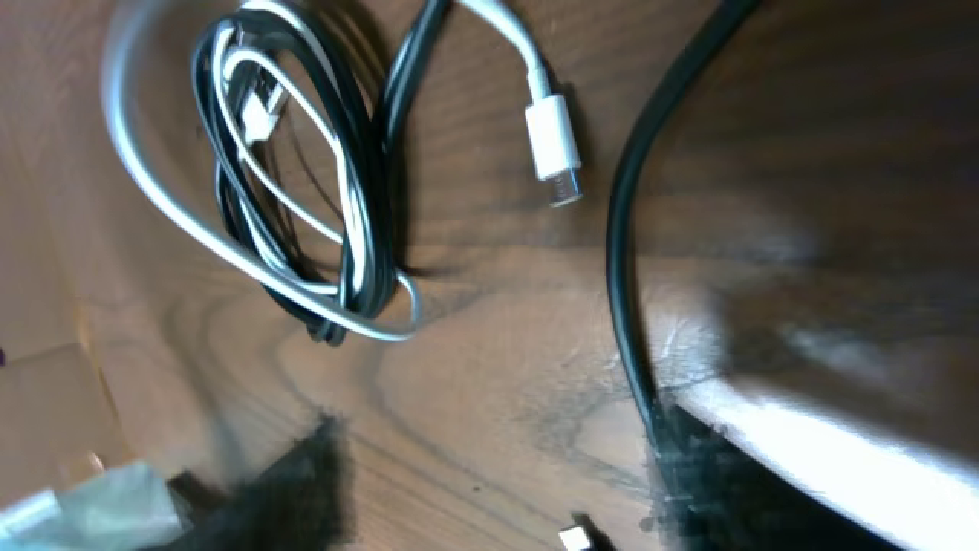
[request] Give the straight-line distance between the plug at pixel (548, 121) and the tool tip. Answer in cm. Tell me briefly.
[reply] It measures 7.2 cm.
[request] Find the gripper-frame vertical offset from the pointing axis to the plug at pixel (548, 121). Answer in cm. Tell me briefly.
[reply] Go 5.6 cm up.
